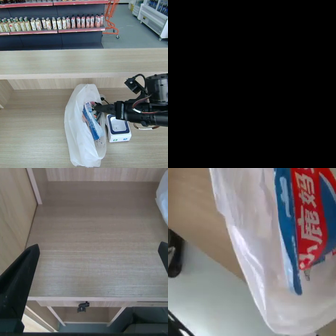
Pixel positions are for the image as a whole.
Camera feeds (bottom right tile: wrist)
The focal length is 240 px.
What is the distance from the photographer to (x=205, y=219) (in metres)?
0.52

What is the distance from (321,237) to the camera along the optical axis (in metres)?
0.23

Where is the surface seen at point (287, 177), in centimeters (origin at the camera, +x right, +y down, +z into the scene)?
(2.9, -6.2, 19.4)

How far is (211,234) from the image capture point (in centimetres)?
50.2

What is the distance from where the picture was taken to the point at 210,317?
5.701 feet

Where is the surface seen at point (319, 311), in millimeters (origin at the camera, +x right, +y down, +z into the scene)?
(69, 61, 247)

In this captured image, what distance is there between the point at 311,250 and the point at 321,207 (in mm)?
43

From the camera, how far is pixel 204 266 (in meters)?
1.79

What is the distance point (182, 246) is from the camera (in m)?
1.94

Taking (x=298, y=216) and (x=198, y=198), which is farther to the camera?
(x=198, y=198)

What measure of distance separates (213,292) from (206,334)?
33.0 centimetres

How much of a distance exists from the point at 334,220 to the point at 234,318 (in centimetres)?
143.1

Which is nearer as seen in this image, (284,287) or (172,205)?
(284,287)

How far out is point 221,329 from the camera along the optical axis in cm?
165.5

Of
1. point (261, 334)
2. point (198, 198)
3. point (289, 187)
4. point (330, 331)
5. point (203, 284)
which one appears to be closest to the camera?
point (289, 187)

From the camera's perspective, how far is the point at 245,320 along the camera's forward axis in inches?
59.21

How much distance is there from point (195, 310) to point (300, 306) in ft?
5.71
